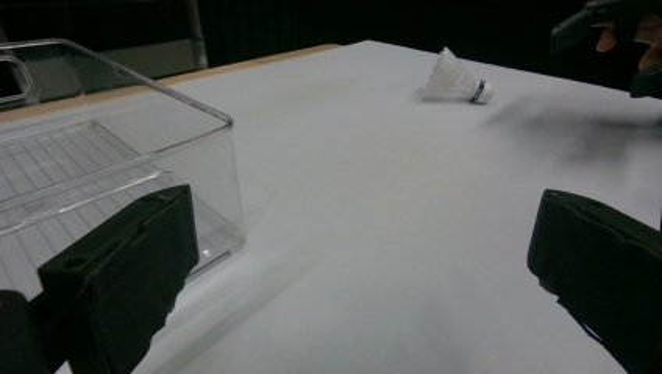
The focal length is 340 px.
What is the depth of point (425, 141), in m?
0.33
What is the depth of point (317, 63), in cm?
53.7
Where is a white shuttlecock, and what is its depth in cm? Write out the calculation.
Pixel: (453, 83)
Edges: (433, 71), (490, 97)
Span in pixels = sqrt((490 - 433)^2 + (97 - 71)^2) = 63 px
Real span ≈ 7.6 cm
Distance = focal length * real span / span in pixels = 340 * 7.6 / 63 = 41.0 cm
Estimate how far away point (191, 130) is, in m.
0.19
